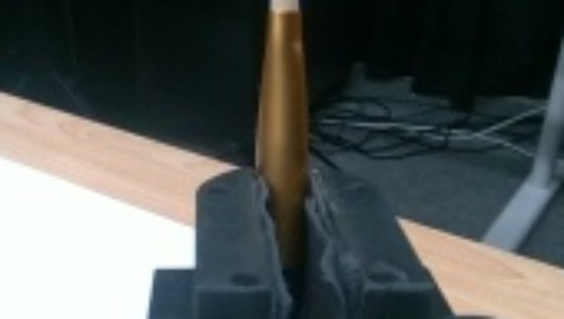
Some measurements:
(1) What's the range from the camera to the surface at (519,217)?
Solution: About 160.1 centimetres
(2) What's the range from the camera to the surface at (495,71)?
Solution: About 202.4 centimetres
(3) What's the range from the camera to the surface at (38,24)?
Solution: About 146.1 centimetres
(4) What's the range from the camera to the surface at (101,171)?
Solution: About 48.3 centimetres
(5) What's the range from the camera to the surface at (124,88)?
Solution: About 163.9 centimetres
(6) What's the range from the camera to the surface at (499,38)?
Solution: About 197.8 centimetres
